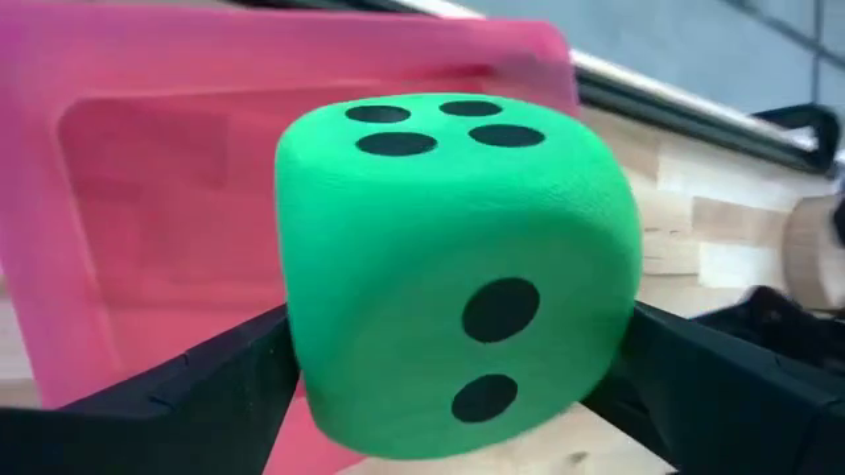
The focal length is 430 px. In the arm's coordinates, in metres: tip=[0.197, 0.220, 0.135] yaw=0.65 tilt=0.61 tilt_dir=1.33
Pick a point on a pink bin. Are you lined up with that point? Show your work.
Pink bin: pixel (153, 93)
Going straight down, the gripper lands at: (465, 316)
Error right in the image ≈ -0.080 m
Error up in the image ≈ 0.092 m
Image right, in the arm's axes = (cos(yaw), sin(yaw)) = (cos(0.65), sin(0.65)) = (0.796, 0.605)
Image up, in the arm's axes = (-sin(yaw), cos(yaw)) = (-0.605, 0.796)
Move = error right × image right + error up × image up = -0.080 × (0.796, 0.605) + 0.092 × (-0.605, 0.796) = (-0.119, 0.025) m
Target = tip + move = (0.197, 0.220) + (-0.119, 0.025) = (0.078, 0.245) m
Distance to move = √((-0.119)² + 0.025²) = 0.122 m
Lined up (within 0.02 m)? 0.122 ≥ 0.02, so no
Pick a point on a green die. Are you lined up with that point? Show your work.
Green die: pixel (462, 257)
Going straight down, the gripper lands at: (465, 316)
Error right in the image ≈ -0.021 m
Error up in the image ≈ 0.016 m
Image right, in the arm's axes = (cos(yaw), sin(yaw)) = (cos(0.65), sin(0.65)) = (0.796, 0.605)
Image up, in the arm's axes = (-sin(yaw), cos(yaw)) = (-0.605, 0.796)
Move = error right × image right + error up × image up = -0.021 × (0.796, 0.605) + 0.016 × (-0.605, 0.796) = (-0.026, 0.000) m
Target = tip + move = (0.197, 0.220) + (-0.026, 0.000) = (0.171, 0.220) m
Distance to move = √((-0.026)² + 0.000²) = 0.026 m
Lined up (within 0.02 m)? 0.026 ≥ 0.02, so no
